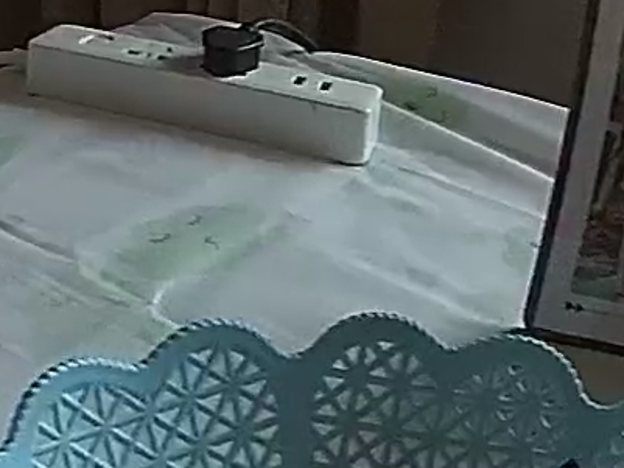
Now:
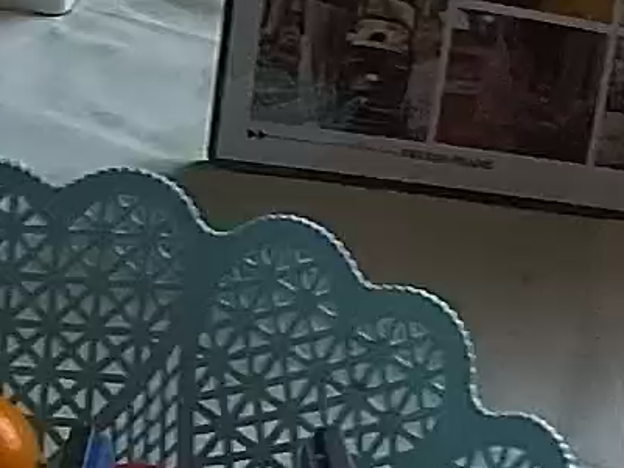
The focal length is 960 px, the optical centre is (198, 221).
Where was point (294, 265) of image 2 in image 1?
out of view
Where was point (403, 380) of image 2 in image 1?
out of view
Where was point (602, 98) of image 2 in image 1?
out of view
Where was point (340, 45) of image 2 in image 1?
out of view
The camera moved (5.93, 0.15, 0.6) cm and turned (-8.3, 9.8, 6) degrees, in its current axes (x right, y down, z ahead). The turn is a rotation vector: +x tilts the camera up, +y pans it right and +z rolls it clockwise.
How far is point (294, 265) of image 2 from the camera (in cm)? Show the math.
Same point in image 1: out of view, so can't triangulate
Depth ≈ 23.0 cm
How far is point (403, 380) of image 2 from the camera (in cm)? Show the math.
Same point in image 1: out of view, so can't triangulate
Depth ≈ 21.1 cm
